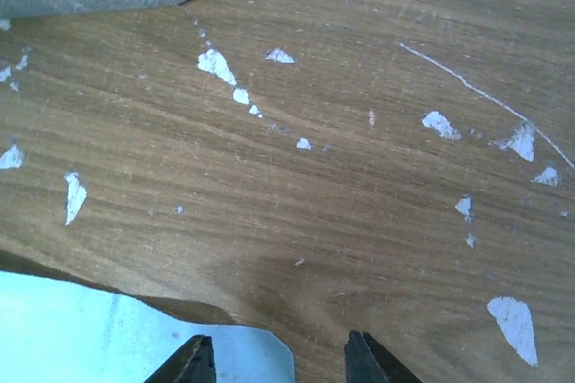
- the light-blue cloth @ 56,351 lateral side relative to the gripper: left
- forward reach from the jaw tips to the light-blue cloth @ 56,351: 0.017 metres
